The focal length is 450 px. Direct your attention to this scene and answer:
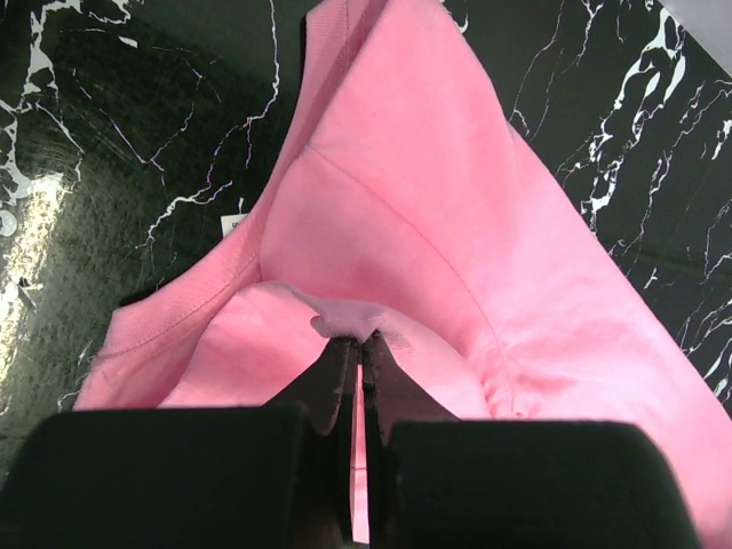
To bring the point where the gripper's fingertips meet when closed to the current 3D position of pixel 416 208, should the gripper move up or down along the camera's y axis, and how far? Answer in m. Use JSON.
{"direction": "up", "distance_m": 0.053}

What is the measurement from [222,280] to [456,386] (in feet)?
0.449

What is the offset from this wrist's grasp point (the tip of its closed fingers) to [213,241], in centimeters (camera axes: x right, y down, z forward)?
(-6.6, -3.5, 4.6)

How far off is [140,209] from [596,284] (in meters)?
0.257

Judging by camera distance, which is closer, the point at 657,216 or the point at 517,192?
the point at 517,192

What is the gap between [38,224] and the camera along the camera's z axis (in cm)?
17.0

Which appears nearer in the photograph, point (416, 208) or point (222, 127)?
point (222, 127)

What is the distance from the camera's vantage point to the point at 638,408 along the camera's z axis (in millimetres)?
329

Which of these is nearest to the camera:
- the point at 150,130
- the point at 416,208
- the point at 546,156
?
the point at 150,130

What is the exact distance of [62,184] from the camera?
16.9 centimetres

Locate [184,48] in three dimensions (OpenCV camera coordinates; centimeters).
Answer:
(-7.0, -8.9, 17.0)

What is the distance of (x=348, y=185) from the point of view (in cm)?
20.2

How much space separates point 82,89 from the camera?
0.163 metres

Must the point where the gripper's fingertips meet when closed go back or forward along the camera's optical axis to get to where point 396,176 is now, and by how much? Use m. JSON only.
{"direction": "forward", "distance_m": 0.059}

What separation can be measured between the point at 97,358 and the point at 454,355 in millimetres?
170

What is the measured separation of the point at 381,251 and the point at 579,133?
135 millimetres

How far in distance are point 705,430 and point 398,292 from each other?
328mm

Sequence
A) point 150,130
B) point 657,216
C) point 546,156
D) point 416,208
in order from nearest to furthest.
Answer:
1. point 150,130
2. point 416,208
3. point 546,156
4. point 657,216

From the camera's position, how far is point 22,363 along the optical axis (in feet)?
0.598

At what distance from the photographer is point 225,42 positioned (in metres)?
0.174

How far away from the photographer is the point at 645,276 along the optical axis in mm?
302

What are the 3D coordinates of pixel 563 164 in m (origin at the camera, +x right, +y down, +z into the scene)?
(0.110, -0.065, 0.250)

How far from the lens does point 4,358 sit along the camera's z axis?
0.179m

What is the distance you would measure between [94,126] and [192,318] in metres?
0.084

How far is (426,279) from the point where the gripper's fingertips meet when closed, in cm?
8.7

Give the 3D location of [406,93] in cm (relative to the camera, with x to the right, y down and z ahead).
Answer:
(1.7, -8.2, 19.7)

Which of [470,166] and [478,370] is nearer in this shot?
[470,166]
